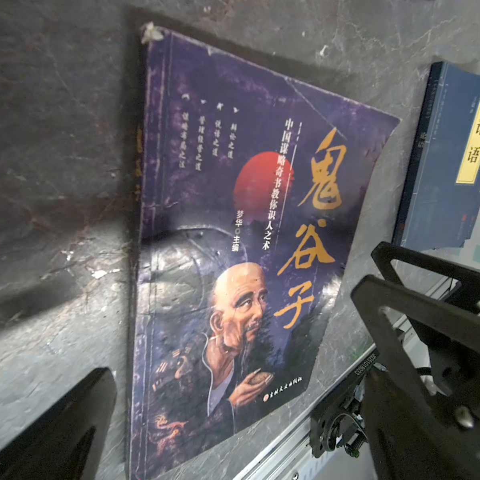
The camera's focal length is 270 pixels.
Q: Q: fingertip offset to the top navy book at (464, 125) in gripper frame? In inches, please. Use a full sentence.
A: In the tool frame, the top navy book at (464, 125) is offset from the fingertips by 9.8 in right, 2.1 in up and 9.7 in forward.
